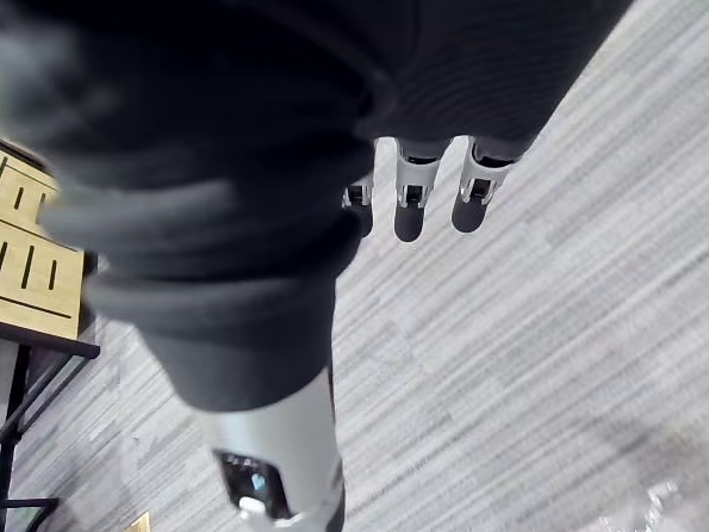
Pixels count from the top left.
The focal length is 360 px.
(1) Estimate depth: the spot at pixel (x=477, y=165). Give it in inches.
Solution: I'd say 5.4 inches.
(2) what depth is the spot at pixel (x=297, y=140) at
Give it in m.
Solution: Depth: 0.055 meters.
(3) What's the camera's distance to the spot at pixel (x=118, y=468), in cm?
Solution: 108.4 centimeters or so.
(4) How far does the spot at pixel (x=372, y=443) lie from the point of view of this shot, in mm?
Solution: Maybe 658 millimeters.
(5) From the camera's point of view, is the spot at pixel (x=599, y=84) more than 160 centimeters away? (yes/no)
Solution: No
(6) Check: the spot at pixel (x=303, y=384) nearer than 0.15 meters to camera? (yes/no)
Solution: Yes
